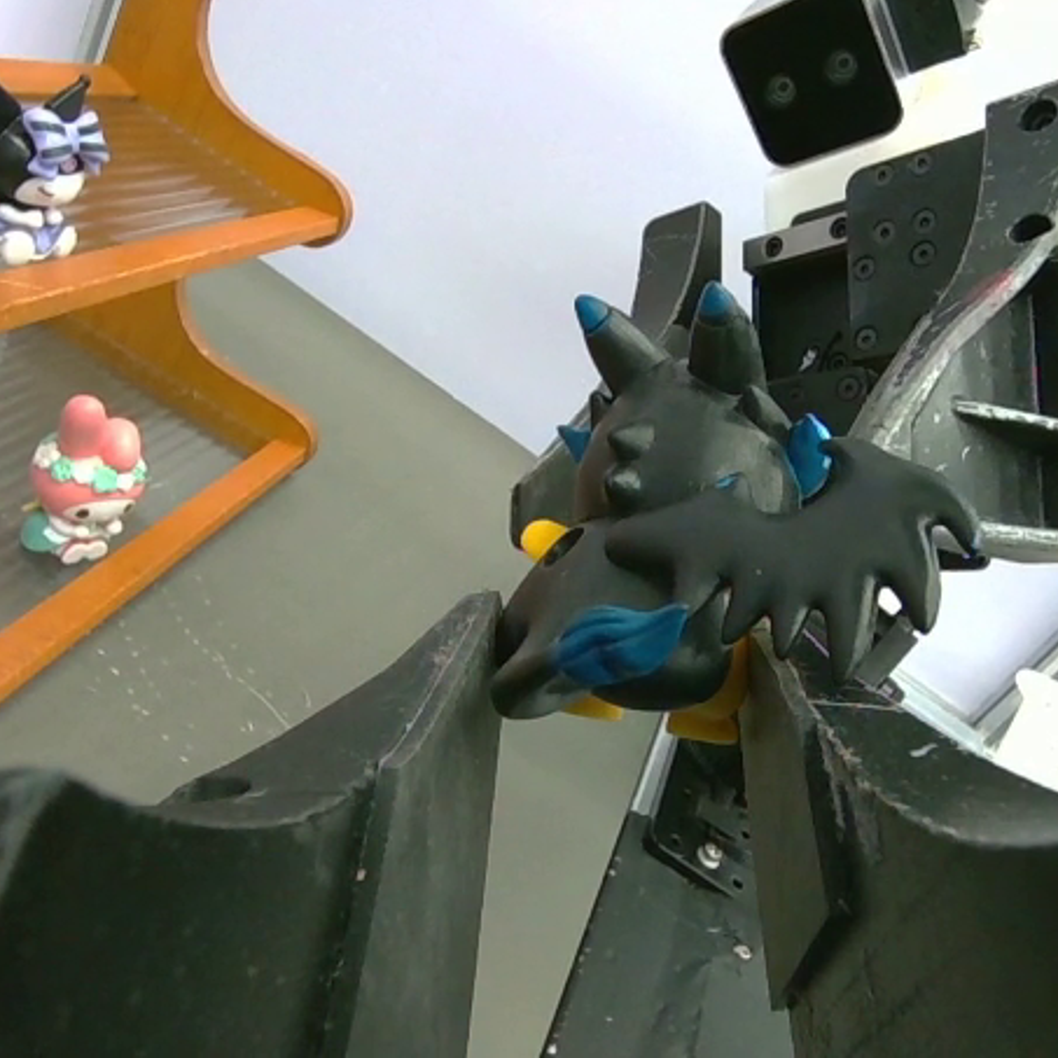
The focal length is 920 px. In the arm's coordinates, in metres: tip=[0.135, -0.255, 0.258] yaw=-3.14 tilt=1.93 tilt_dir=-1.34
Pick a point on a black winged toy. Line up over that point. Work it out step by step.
Black winged toy: pixel (720, 524)
Where the gripper would land: (620, 616)
Offset right in the image ≈ -0.003 m
Offset up in the image ≈ -0.023 m, ignoring height (the point only appears above the landing spot because of the viewpoint)
Image right, in the arm's axes = (cos(yaw), sin(yaw)) = (cos(-3.14), sin(-3.14)) = (-1.000, -0.002)
Image up, in the arm's axes = (-sin(yaw), cos(yaw)) = (0.002, -1.000)
Move = offset right · image right + offset up · image up = -0.003 · (-1.000, -0.002) + (-0.023) · (0.002, -1.000) = (0.003, 0.023) m
Target = tip + move = (0.135, -0.255) + (0.003, 0.023) = (0.138, -0.232) m
Length of the move = √(0.003² + 0.023²) = 0.023 m
Lined up before the move (within 0.02 m)? 0.023 ≥ 0.02, so no
